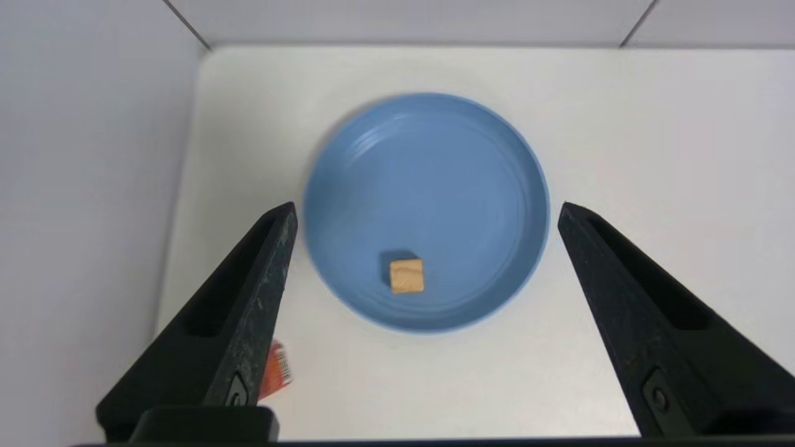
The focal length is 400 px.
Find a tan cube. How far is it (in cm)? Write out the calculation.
Position in the image: (407, 280)
Edges: (405, 259), (407, 292)
Size in the image = sqrt((407 - 405)^2 + (292 - 259)^2) = 33 px
True size ≈ 2.6 cm
Depth = focal length * true size / size in the image = 400 * 2.6 / 33 = 31.5 cm
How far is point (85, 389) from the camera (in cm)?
29.9
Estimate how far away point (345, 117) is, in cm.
38.0
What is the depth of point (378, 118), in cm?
35.6
